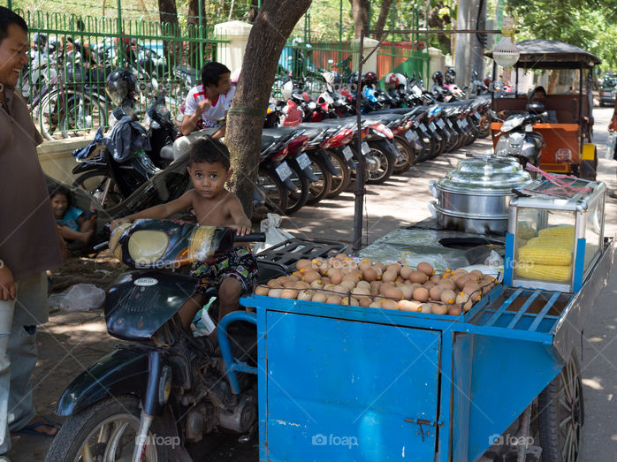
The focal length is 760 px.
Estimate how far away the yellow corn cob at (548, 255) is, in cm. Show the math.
Endpoints: (517, 254), (572, 257)
True size ~ 22.1 cm
Apparent size = sqrt((572 - 517)**2 + (257 - 254)**2) = 55 px
Depth = focal length * true size / apparent size = 760 * 22.1 / 55 = 305.4 cm
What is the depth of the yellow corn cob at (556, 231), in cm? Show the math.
Endpoints: (539, 230), (575, 232)
True size ~ 14.1 cm
Apparent size = sqrt((575 - 539)**2 + (232 - 230)**2) = 36 px
Depth = focal length * true size / apparent size = 760 * 14.1 / 36 = 297.7 cm
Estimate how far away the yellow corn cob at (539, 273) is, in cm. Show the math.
Endpoints: (514, 270), (571, 274)
True size ~ 23.3 cm
Apparent size = sqrt((571 - 514)**2 + (274 - 270)**2) = 57 px
Depth = focal length * true size / apparent size = 760 * 23.3 / 57 = 310.7 cm
